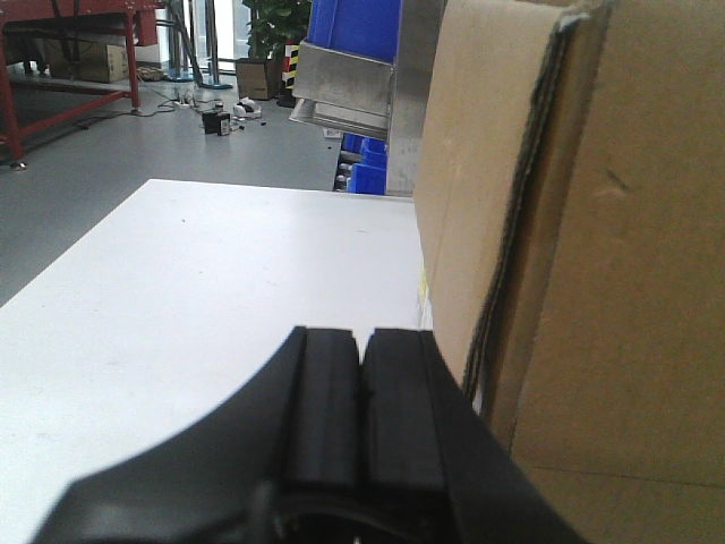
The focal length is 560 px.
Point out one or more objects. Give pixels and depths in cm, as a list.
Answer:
- smooth white table (227, 295): 49.6 cm
- brushed-steel shelf (350, 85): 76.6 cm
- box (612, 283): 14.6 cm

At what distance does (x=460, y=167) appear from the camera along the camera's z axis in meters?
0.234

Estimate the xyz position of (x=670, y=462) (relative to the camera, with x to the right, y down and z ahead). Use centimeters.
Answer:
(9.7, 6.6, 17.2)

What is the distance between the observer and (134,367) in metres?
0.399

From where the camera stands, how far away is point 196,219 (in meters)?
0.646

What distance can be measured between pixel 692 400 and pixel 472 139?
0.368 feet

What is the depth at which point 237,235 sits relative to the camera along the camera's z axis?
0.612 meters

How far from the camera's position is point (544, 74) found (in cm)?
13.2

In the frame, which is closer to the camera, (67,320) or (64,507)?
(64,507)

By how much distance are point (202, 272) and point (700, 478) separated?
43.7 cm

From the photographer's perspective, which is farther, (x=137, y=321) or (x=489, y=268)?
(x=137, y=321)

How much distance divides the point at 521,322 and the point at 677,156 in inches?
2.24

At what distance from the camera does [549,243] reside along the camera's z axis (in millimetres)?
142

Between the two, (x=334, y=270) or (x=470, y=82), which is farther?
(x=334, y=270)

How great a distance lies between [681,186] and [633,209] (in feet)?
0.039

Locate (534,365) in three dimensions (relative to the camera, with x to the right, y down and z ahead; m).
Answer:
(0.052, 0.034, 0.160)

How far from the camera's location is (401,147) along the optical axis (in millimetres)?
735

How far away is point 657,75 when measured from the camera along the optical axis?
125mm
